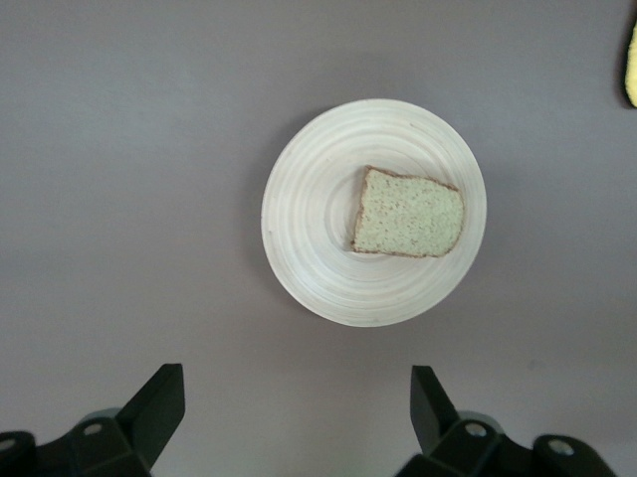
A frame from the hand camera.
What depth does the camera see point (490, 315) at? About 61.5cm.
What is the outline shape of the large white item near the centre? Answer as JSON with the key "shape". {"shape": "circle"}
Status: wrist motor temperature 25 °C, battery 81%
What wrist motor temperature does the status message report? 25 °C
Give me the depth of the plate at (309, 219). The plate at (309, 219) sits about 51.9cm away.
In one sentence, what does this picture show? The picture shows a slice of bread on a white plate, viewed from above with a black gripper at the bottom.
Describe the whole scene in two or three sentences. A slice of bread with a brown crust lies on a round white plate with faint concentric rings, on a plain grey surface seen from above. Two black gripper fingers reach in from the bottom edge. Part of a yellow object shows at the upper right edge.
